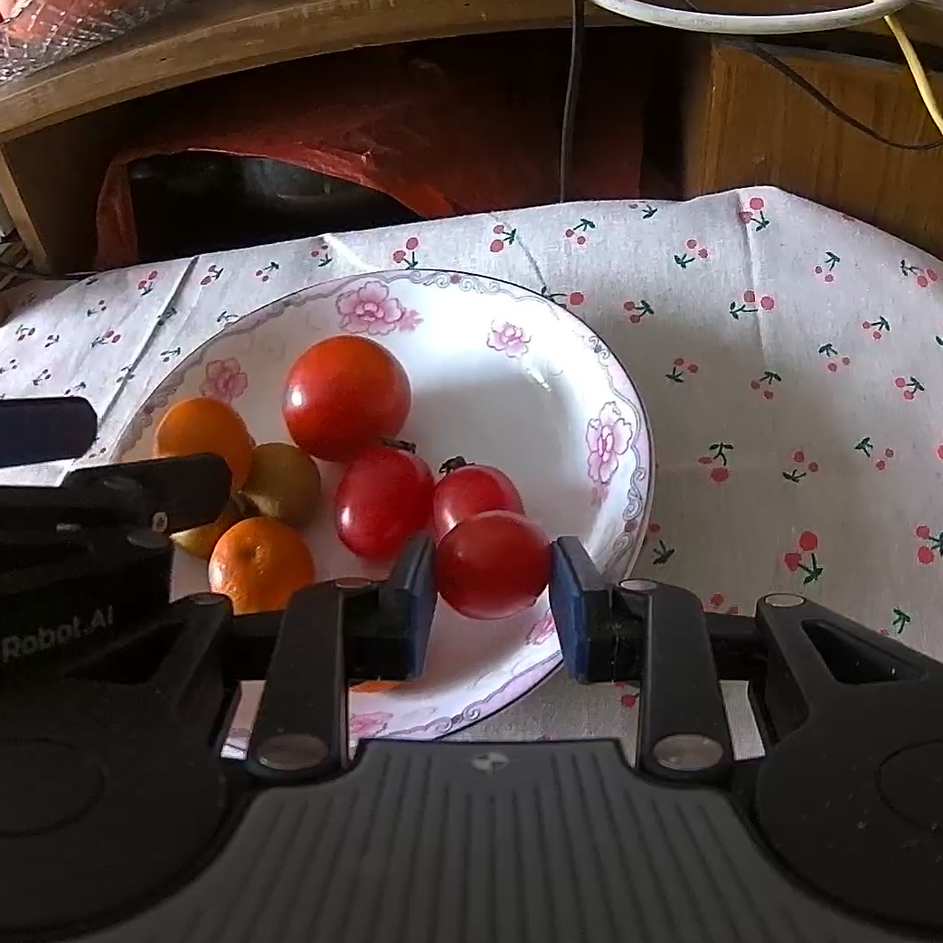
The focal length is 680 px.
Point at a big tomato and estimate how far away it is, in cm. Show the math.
Location: (346, 397)
Endpoints: (286, 429), (400, 363)
Size in pixels = √((400 - 286)² + (429 - 363)²) = 132 px
True size ≈ 4.4 cm
Distance = focal length × true size / size in pixels = 680 × 4.4 / 132 = 22.7 cm
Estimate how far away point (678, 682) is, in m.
0.071
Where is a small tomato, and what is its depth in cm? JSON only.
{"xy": [491, 564], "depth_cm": 13.4}
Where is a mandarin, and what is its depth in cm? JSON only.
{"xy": [204, 433], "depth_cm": 18.8}
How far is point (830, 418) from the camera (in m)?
0.224
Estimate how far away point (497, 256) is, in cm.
29.5
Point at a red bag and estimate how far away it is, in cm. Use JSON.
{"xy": [394, 148], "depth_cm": 34.4}
